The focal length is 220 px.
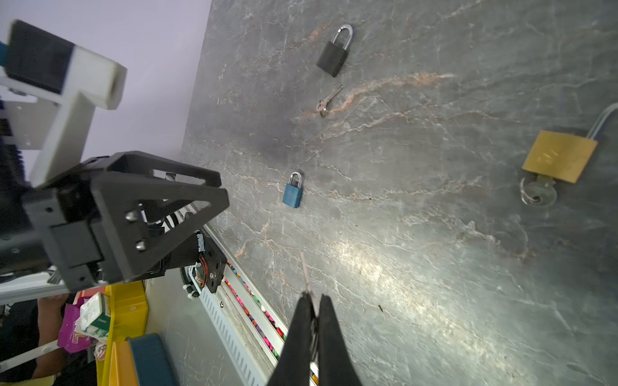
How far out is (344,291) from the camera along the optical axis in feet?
0.744

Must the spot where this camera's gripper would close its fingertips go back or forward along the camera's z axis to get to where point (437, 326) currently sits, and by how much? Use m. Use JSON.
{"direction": "forward", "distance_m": 0.077}

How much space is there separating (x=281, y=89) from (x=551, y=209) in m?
0.309

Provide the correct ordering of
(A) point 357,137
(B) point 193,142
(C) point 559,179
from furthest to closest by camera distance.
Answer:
(B) point 193,142, (A) point 357,137, (C) point 559,179

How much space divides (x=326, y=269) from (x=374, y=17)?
0.261m

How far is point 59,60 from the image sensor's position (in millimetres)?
129

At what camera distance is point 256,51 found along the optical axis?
14.95 inches

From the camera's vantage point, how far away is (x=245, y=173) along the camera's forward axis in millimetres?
371

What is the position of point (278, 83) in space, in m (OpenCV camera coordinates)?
(-0.051, -0.146, 0.329)

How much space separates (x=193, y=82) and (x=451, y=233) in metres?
0.669

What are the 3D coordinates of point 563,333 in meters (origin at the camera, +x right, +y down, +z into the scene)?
(0.150, 0.083, 0.129)

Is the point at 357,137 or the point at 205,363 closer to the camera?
the point at 357,137

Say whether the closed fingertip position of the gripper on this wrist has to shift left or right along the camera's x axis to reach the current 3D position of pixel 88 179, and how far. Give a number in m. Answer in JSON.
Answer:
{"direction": "left", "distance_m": 0.151}

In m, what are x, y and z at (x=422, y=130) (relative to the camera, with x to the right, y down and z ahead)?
(0.096, -0.045, 0.190)

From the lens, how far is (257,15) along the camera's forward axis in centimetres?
38.7

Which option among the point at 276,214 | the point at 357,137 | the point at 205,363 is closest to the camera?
the point at 357,137

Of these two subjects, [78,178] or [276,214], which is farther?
[276,214]

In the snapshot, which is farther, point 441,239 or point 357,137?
point 357,137

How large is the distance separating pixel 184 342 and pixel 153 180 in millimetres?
490

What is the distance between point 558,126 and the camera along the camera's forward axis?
0.450 feet

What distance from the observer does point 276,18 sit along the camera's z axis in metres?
0.348

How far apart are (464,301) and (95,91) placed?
0.949 ft

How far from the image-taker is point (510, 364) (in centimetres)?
14.3

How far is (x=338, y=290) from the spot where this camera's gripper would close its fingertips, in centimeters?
15.1

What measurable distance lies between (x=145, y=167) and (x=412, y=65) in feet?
0.859

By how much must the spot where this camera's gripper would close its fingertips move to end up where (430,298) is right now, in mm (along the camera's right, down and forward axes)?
(97, 35, 81)

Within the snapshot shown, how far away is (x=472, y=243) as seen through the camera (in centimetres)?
16.1
